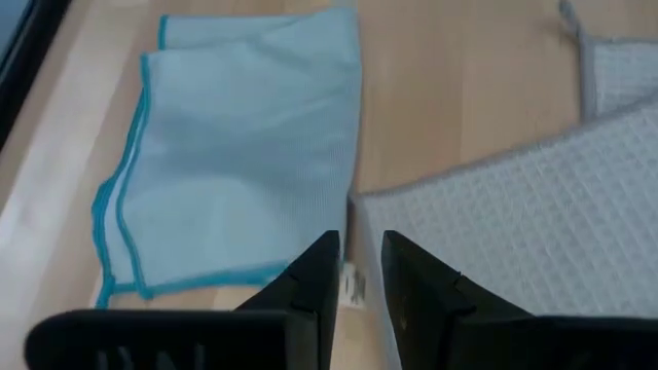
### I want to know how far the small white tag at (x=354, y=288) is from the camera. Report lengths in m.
0.185

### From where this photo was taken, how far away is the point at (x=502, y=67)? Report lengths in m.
0.206

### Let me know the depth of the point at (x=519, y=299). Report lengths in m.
0.163

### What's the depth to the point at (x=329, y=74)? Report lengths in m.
0.233

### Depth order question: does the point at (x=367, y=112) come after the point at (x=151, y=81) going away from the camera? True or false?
false

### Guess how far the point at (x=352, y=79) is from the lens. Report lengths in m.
0.228

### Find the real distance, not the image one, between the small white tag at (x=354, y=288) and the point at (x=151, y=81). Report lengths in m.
0.231

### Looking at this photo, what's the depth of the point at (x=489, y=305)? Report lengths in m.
0.059

